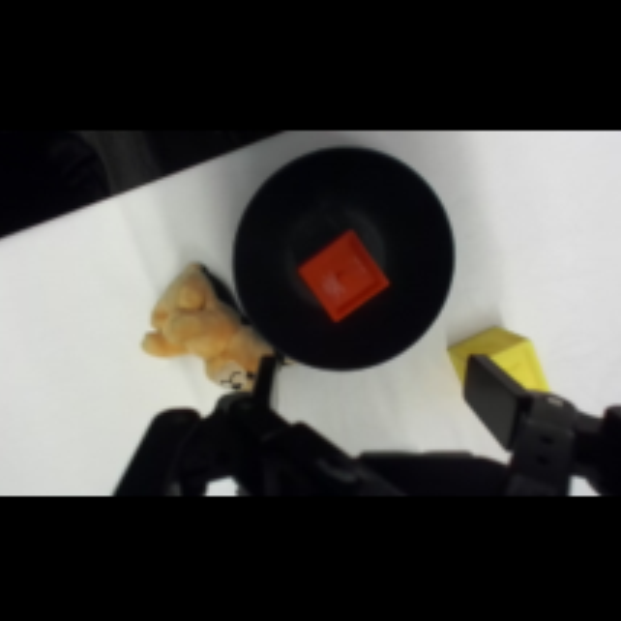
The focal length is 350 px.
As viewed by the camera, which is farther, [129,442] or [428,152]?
[129,442]

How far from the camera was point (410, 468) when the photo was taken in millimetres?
83

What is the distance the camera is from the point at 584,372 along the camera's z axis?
0.366 meters

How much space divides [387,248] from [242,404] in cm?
26.2

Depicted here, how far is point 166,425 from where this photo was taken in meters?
0.098

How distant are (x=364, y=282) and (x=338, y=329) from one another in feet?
0.167

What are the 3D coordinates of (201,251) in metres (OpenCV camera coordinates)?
(-0.104, -0.057, 0.337)

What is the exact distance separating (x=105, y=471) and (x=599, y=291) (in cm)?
54.5

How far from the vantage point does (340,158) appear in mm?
271

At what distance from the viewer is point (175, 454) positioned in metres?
0.086

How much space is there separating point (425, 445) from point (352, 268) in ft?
0.690

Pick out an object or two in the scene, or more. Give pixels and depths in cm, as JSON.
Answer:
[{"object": "black bowl", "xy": [277, 227], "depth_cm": 32.0}, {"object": "red cube", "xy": [346, 274], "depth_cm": 32.9}]

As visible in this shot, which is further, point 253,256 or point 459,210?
point 459,210

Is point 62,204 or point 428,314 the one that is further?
point 62,204

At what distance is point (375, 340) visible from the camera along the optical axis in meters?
0.315

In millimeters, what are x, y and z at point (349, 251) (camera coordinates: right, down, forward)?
(36, -55, 326)

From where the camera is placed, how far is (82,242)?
33.3 cm

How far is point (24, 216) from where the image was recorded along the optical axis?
35.92 inches
